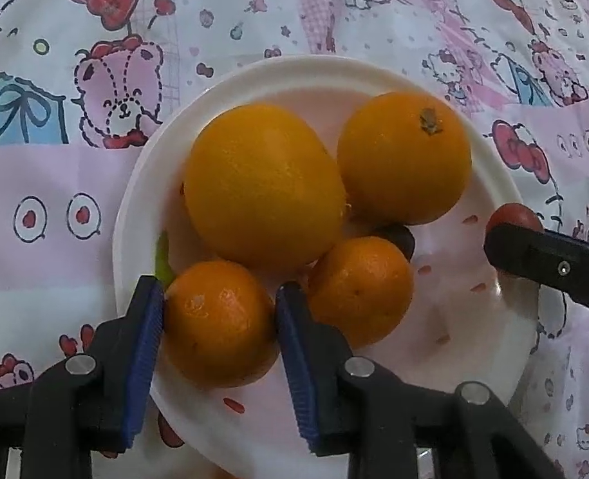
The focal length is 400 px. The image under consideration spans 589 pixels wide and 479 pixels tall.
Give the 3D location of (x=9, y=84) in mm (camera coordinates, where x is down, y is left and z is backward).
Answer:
(-69, 128, -136)

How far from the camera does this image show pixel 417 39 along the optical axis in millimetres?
222

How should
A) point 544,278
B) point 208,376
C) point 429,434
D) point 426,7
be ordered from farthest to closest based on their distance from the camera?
point 426,7, point 544,278, point 208,376, point 429,434

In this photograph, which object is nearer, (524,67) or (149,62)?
(149,62)

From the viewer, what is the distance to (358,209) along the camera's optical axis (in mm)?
174

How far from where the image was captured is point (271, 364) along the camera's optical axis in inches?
4.85

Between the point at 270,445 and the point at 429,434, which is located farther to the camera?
the point at 270,445

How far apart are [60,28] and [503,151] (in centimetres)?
25.6

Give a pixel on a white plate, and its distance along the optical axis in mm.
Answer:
(144, 165), 143 mm

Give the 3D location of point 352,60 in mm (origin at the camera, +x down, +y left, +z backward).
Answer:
(-88, -32, -185)

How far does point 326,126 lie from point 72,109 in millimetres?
120

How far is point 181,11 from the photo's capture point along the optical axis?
0.173 meters

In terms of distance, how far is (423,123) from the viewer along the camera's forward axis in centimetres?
15.1

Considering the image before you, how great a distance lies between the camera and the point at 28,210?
0.129 metres

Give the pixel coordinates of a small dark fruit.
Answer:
(402,239)

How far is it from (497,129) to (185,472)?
9.53 inches

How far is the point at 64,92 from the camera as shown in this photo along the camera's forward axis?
0.147 meters

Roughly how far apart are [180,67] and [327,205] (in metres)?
0.099

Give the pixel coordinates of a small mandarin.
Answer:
[218,326]

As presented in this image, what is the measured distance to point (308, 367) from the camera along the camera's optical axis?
3.33 inches
